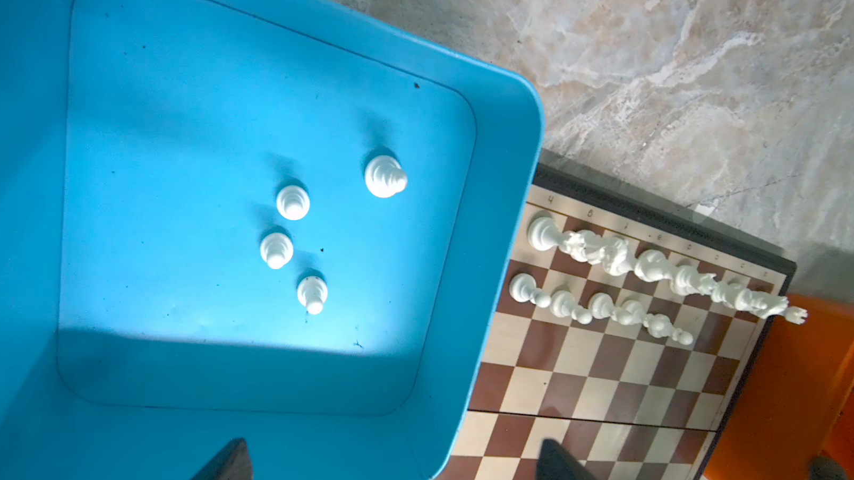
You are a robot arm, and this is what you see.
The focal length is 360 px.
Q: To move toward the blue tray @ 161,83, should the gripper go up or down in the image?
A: Up.
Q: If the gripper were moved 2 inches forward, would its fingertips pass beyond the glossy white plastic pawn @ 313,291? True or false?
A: False.
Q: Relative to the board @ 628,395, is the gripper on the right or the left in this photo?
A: Left.
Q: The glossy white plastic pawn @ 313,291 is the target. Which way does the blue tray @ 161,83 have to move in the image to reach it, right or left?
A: Right.
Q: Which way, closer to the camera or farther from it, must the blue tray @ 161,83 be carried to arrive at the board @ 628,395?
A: Farther.
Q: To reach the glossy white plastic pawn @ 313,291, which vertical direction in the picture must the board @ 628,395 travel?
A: Up.
